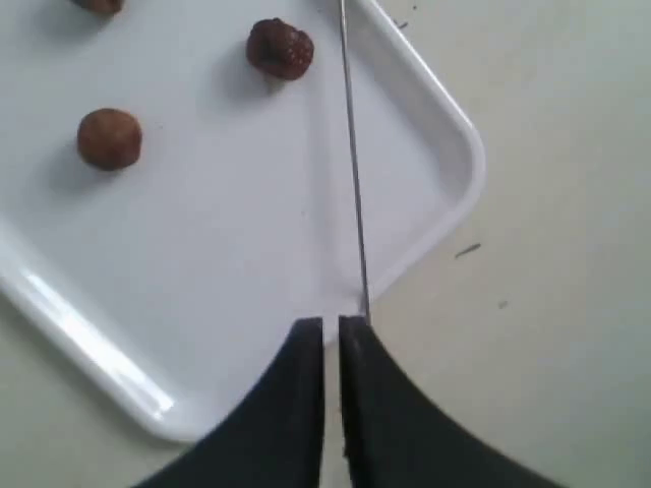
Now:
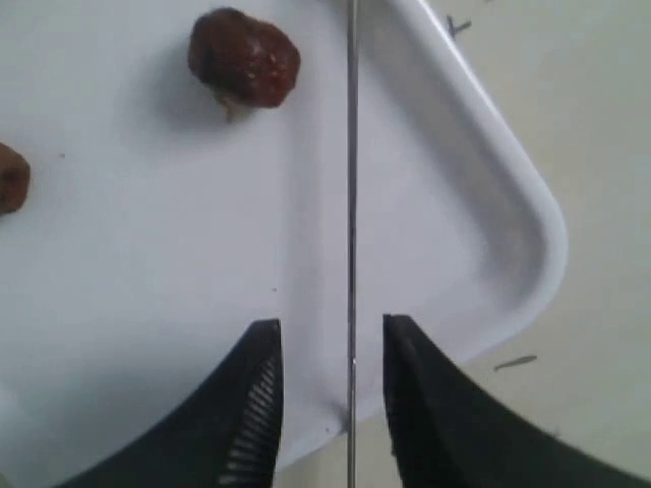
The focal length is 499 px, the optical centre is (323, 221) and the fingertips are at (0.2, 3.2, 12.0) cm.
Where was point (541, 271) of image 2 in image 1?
[470, 174]
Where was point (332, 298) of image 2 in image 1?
[345, 214]
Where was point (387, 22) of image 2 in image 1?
[363, 26]
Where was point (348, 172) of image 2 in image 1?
[345, 121]
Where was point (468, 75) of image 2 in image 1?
[414, 53]
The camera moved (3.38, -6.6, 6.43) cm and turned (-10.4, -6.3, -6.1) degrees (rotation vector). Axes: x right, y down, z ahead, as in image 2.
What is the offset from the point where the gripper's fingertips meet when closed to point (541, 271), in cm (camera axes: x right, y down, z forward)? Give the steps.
In image 1: (470, 174)
Lens distortion: small
Corrected for the turn = (470, 174) rotated by (10.4, 6.3, 6.1) degrees = (547, 97)
Shift in y = 97 − 271 = -174 px
Pixels from centre = 97 − 221 = -124 px
Depth = (focal length × move down − pixels from centre × move ahead) ÷ shift = (499 × (-6.6) − (-124) × 6.43) ÷ (-174) = (-3293.4 − (-797.32)) ÷ (-174) = -2496.08 ÷ (-174) = 14.3 cm
Right of the camera = (x − centre x) × depth ÷ focal length = (541 − 323) × 14.3 ÷ 499 = 6.2 cm
Down from the camera = (y − centre y) × depth ÷ focal length = (271 − 221) × 14.3 ÷ 499 = 1.4 cm
Offset = (right, down, depth) − fingertips = (6.2, 1.4, 14.3) − (0.2, 3.2, 12.0) = (6.0, -1.8, 2.3) cm
Between the fingers? no
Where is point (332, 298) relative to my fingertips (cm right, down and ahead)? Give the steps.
In image 1: (345, 214)
Lens distortion: small
Corrected for the turn = (345, 214) rotated by (10.4, 6.3, 6.1) degrees = (407, 127)
Shift in y = 127 − 298 = -171 px
Pixels from centre = 127 − 221 = -94 px
Depth = (focal length × move down − pixels from centre × move ahead) ÷ shift = (499 × (-6.6) − (-94) × 6.43) ÷ (-171) = (-3293.4 − (-604.42)) ÷ (-171) = -2688.98 ÷ (-171) = 15.7 cm
Right of the camera = (x − centre x) × depth ÷ focal length = (332 − 323) × 15.7 ÷ 499 = 0.3 cm
Down from the camera = (y − centre y) × depth ÷ focal length = (298 − 221) × 15.7 ÷ 499 = 2.4 cm
Offset = (right, down, depth) − fingertips = (0.3, 2.4, 15.7) − (0.2, 3.2, 12.0) = (0.1, -0.8, 3.7) cm
Between the fingers? no
